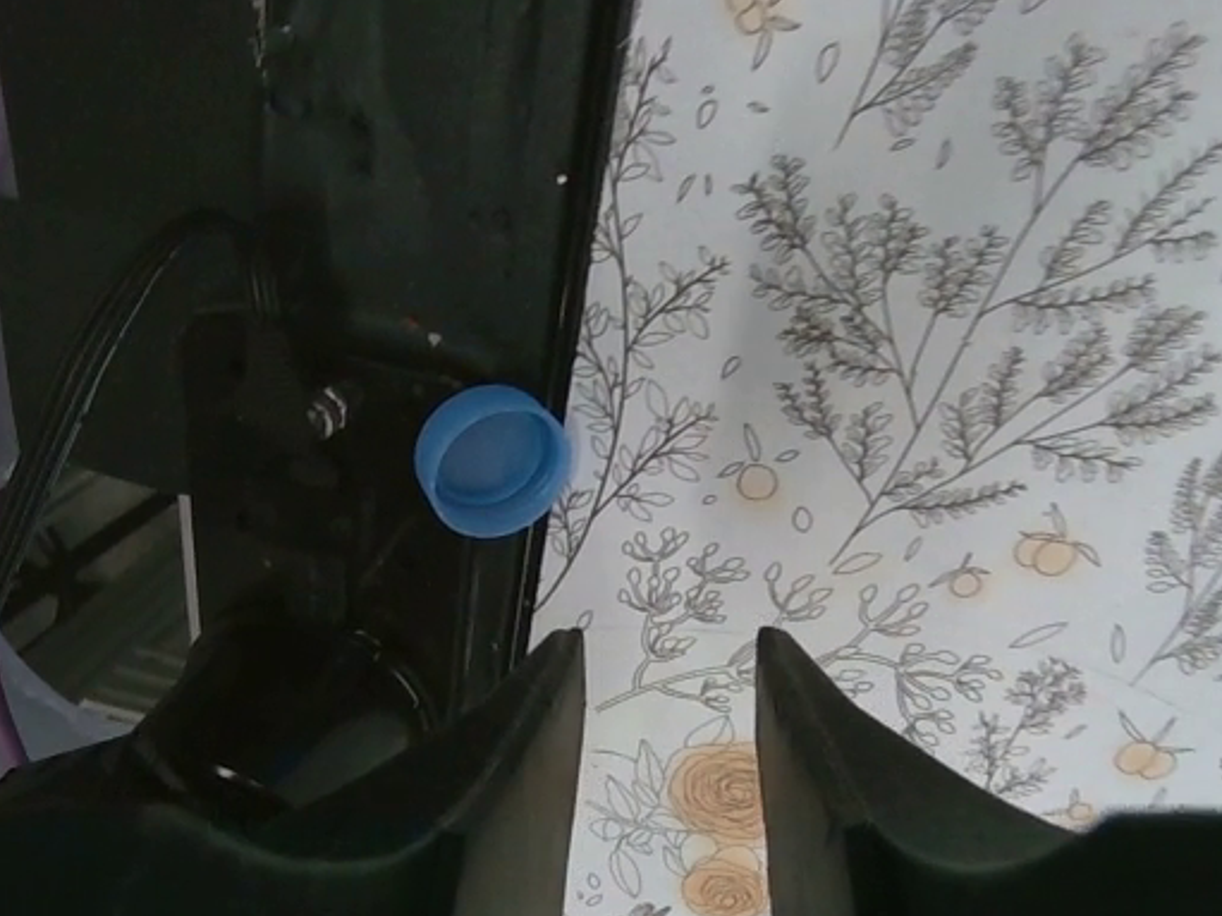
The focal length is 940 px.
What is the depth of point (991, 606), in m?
0.221
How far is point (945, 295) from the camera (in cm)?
18.7
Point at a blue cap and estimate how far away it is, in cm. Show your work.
Pixel: (493, 450)
Endpoints: (460, 393), (528, 527)
Apparent span = sqrt((528 - 460)**2 + (527 - 393)**2) = 150 px
Real span ~ 3.4 cm
Distance from the camera = focal length * real span / apparent span = 940 * 3.4 / 150 = 21.3 cm
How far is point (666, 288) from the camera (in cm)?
19.3
